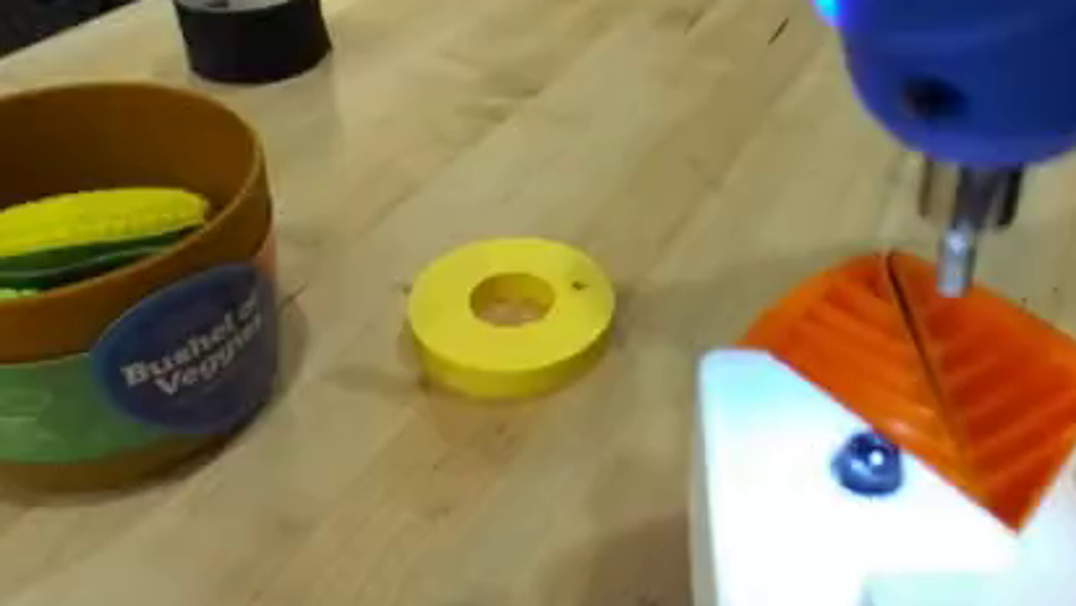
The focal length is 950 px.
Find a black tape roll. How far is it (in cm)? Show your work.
Location: (254, 22)
Opposite edges: (182, 36), (320, 5)
Size in pixels = √((320 − 182)² + (36 − 5)²) = 141 px
Physical size ≈ 8.3 cm
Distance = focal length × physical size / size in pixels = 950 × 8.3 / 141 = 55.9 cm
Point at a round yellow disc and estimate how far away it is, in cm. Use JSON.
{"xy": [510, 314], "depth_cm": 42.3}
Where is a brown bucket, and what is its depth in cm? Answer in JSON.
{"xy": [90, 369], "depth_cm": 29.7}
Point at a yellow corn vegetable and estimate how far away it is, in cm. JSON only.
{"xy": [69, 236], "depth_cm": 34.4}
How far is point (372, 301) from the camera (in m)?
0.430
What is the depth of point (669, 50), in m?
0.651
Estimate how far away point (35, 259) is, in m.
0.338
